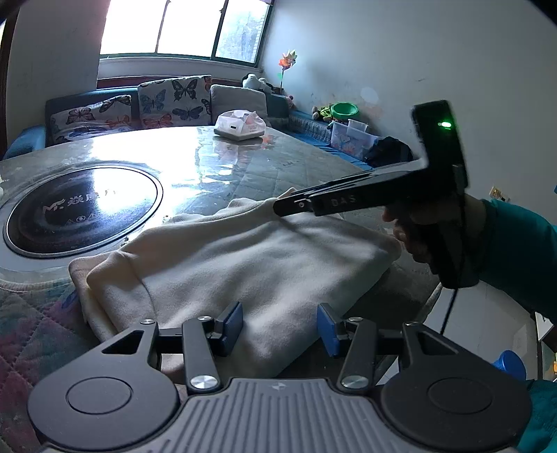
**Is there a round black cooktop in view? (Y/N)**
Y.

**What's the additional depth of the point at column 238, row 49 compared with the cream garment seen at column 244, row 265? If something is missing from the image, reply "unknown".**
231.2 cm farther.

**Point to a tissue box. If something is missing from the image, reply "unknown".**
column 240, row 127

